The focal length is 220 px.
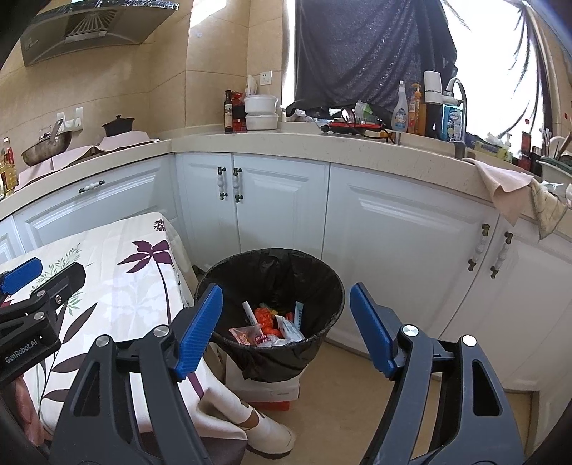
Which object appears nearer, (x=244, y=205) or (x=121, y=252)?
(x=121, y=252)

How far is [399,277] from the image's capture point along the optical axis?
516mm

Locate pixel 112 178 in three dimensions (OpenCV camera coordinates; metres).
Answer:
(-0.695, -0.209, 0.659)

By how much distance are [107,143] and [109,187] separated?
222 millimetres

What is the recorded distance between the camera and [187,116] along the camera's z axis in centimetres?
92.3

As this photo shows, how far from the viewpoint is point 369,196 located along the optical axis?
0.493 m

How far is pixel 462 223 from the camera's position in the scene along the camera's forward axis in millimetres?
374

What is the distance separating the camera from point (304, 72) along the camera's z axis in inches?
40.00

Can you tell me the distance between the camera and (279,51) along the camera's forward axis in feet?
3.137

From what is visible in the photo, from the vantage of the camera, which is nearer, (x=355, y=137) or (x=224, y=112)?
(x=355, y=137)

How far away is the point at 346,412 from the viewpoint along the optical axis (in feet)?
1.849

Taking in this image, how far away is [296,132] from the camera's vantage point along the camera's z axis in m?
1.087

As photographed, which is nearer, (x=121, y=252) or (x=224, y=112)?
(x=121, y=252)

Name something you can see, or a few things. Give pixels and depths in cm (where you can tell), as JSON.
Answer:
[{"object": "cluttered counter", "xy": [250, 143], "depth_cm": 59.9}, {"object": "towel", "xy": [507, 186]}, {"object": "white shoe", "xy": [271, 436]}, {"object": "black-lined trash bin", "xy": [321, 286], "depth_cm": 44.8}, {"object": "cardboard box", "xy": [275, 390], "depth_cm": 43.5}]

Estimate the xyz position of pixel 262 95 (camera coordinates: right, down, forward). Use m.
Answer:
(-0.123, -0.699, 0.983)

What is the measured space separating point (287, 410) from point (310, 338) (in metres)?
0.568

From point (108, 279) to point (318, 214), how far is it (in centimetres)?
51.7

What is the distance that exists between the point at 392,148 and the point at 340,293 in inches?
11.95
